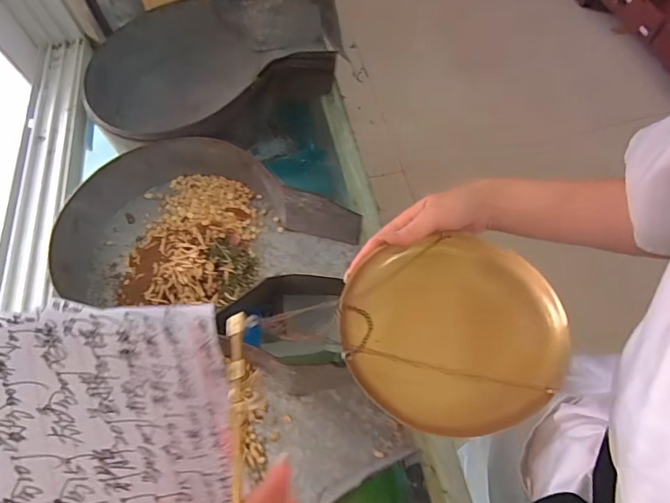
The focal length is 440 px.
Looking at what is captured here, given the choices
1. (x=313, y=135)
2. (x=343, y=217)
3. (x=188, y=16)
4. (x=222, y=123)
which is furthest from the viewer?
(x=313, y=135)

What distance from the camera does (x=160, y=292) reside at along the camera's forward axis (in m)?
0.54

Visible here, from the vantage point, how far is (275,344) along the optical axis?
0.58m

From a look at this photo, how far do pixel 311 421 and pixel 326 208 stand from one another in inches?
9.35

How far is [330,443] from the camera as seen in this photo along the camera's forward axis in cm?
45.1

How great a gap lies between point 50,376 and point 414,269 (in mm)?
290

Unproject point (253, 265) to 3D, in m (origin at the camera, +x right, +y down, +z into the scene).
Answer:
(-0.103, 0.017, 0.554)

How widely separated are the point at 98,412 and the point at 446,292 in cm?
28.5

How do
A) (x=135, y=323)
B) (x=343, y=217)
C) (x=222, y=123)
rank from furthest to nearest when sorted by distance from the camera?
1. (x=222, y=123)
2. (x=343, y=217)
3. (x=135, y=323)

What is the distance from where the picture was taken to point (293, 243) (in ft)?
1.86

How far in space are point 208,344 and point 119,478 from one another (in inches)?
3.26

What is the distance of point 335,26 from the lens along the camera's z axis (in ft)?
2.68

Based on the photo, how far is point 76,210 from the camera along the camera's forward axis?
21.58 inches

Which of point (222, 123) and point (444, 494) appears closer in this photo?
point (444, 494)

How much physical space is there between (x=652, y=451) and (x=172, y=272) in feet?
1.58

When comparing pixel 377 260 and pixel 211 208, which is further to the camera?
pixel 211 208

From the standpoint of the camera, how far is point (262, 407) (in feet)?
1.55

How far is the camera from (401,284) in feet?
1.30

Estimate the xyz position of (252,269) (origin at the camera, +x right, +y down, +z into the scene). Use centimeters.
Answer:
(-10.3, 2.3, 55.1)

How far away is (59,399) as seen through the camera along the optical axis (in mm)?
182

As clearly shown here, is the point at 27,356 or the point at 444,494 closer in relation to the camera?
the point at 27,356

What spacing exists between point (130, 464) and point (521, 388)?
0.27 metres

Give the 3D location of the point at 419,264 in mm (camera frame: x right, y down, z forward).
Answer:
(77, 12, 402)
